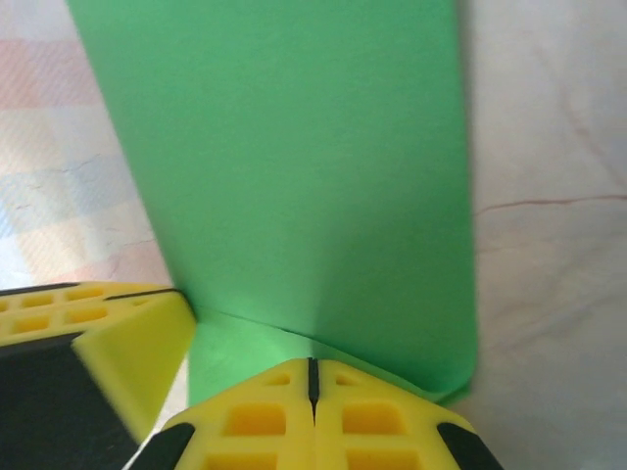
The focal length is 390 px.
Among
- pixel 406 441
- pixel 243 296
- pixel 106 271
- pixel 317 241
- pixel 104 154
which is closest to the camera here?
pixel 406 441

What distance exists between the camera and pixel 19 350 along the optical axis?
84mm

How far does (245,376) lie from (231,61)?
3.57 inches

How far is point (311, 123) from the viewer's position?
71mm

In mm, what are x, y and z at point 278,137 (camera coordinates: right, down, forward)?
(-6, -20, 77)

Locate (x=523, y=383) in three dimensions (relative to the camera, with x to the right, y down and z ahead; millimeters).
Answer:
(35, 24, 62)

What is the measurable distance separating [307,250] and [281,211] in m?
0.010

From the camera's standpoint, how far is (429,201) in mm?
61

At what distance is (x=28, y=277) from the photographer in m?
0.273

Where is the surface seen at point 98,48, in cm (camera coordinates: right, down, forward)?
(-6.0, -5.4, 10.9)

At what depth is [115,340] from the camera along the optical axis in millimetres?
95

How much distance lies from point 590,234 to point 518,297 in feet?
0.045

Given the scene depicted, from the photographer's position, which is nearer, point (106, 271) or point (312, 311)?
point (312, 311)

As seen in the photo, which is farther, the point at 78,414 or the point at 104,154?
the point at 104,154

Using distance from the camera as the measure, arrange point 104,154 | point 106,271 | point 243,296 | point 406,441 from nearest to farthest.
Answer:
point 406,441, point 243,296, point 104,154, point 106,271

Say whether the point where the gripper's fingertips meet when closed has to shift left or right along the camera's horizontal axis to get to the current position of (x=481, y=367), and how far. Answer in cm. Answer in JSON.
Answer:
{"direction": "right", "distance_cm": 2.9}

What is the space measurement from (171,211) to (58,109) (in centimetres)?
7.2

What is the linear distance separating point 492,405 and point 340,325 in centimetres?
3.3

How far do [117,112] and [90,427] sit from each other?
0.284ft

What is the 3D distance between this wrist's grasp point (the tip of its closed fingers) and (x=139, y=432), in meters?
0.049

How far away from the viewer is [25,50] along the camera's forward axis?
5.63 inches

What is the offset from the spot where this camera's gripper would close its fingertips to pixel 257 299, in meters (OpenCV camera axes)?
(-0.015, -0.018, 0.009)

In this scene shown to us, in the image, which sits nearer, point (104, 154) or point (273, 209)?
point (273, 209)

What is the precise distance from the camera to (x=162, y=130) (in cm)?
10.2

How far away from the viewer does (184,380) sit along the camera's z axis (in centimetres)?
15.0

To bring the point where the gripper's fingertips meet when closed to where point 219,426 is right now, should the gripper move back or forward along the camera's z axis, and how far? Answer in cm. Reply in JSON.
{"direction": "back", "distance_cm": 2.9}

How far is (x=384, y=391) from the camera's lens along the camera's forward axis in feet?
0.241
